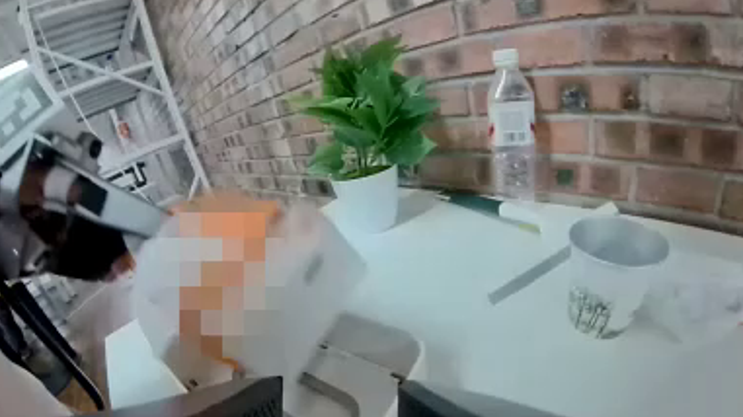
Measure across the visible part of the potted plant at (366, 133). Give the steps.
Actual size: about 19.0 cm
Opposite edges: (309, 171), (425, 95)
Size in the image = sqrt((425 - 309)^2 + (171 - 95)^2) = 139 px
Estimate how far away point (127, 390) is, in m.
0.276
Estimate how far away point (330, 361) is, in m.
0.264
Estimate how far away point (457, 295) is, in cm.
29.2
